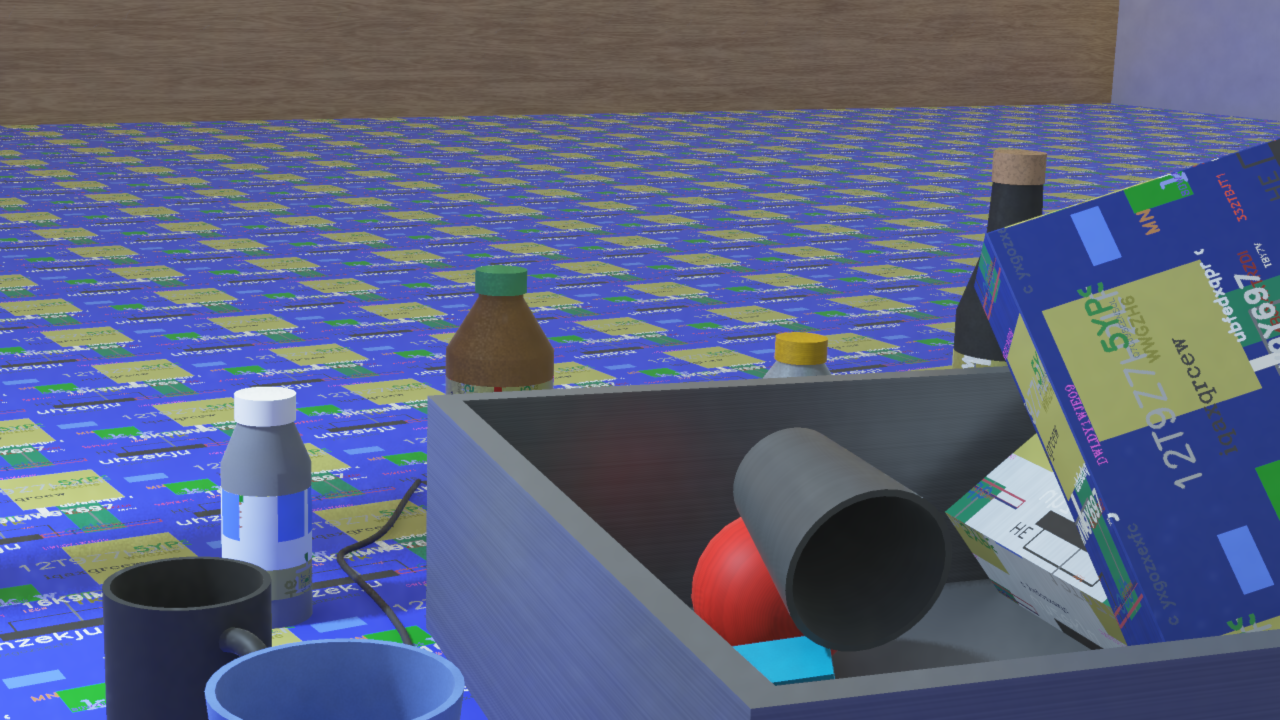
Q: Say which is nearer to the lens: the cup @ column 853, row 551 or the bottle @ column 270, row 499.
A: The cup is nearer the lens.
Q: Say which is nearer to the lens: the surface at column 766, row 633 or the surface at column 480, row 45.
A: The surface at column 766, row 633 is nearer the lens.
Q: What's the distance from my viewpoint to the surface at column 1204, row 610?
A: The depth is 710 mm.
